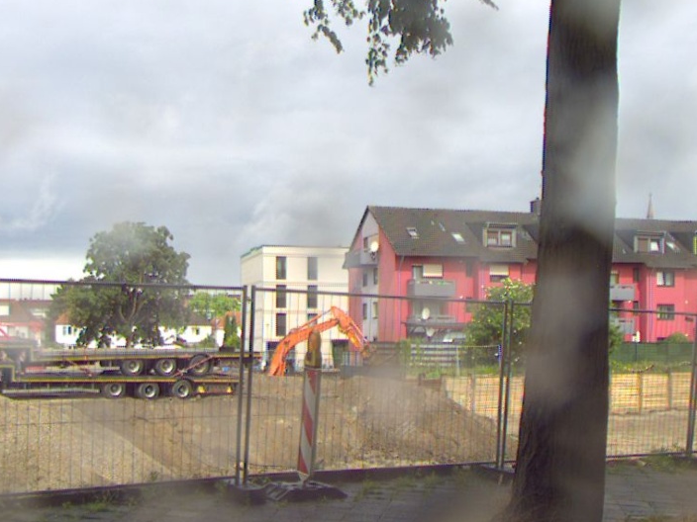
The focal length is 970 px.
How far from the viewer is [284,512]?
367 inches

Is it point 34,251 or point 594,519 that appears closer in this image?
point 594,519

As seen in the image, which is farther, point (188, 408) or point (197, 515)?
point (188, 408)

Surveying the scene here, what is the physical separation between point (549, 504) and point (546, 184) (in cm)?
216

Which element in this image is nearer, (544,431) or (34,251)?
(544,431)

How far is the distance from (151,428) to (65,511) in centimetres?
2628

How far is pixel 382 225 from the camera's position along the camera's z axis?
80990mm

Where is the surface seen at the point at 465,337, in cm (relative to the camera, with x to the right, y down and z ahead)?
(752, 484, 6447)

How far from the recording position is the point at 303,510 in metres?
9.24

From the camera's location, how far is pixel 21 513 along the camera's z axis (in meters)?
7.78

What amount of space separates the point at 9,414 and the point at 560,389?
15411 millimetres

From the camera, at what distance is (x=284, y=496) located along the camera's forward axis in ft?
30.0

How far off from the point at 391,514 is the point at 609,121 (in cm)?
344

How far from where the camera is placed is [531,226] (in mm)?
7087

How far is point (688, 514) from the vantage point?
888 cm

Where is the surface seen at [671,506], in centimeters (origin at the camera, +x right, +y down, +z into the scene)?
(292, 216, 908)

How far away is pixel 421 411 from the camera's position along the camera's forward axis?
1559 inches

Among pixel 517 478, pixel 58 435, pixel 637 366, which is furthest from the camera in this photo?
pixel 637 366

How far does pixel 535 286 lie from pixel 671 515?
9.75 ft

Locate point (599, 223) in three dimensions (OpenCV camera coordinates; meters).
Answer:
(1.72, -0.24, 7.05)

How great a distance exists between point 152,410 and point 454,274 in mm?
49927

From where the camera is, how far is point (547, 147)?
7103mm

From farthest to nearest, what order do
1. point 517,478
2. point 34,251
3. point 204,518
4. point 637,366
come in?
point 637,366 > point 34,251 > point 204,518 > point 517,478
